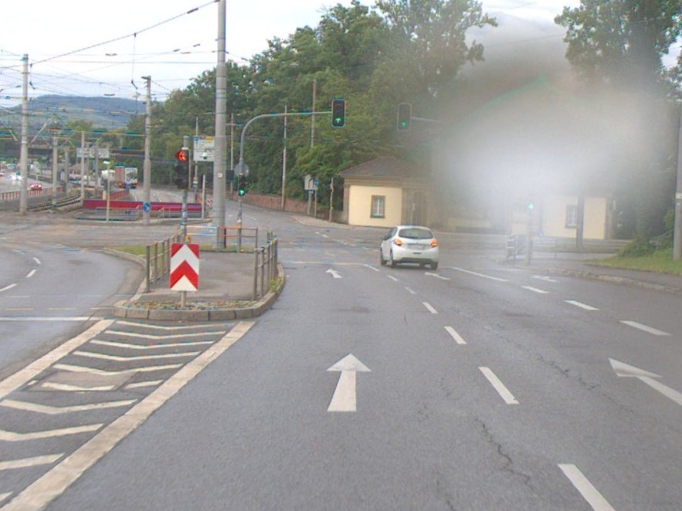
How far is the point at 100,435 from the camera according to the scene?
9.45m

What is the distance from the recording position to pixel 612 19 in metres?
54.5

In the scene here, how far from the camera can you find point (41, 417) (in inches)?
410

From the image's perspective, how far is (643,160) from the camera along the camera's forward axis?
5574 centimetres

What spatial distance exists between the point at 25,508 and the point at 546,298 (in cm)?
2248

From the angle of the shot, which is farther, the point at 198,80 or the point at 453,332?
the point at 198,80

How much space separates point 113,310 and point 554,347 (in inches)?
351

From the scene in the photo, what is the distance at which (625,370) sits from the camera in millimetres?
14086

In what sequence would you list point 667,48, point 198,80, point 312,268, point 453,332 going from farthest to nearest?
point 667,48, point 198,80, point 312,268, point 453,332

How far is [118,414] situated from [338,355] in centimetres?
533

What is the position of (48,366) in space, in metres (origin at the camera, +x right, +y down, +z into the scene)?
(-3.30, 1.19, 14.28)

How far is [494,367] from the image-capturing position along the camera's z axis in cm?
1433

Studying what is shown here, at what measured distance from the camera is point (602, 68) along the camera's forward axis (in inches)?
2152

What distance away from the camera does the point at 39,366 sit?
46.8 feet

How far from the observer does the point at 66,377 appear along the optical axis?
1315 cm

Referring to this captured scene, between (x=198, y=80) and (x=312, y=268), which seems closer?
(x=312, y=268)

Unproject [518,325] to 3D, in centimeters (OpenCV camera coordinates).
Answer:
(298, 111, 2081)

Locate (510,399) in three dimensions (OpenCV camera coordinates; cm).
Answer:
(158, 127, 1157)

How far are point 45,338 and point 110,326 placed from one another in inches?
98.0

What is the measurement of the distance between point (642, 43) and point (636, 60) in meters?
0.89

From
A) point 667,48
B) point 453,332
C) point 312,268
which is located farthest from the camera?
point 667,48

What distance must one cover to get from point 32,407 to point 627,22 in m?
47.8
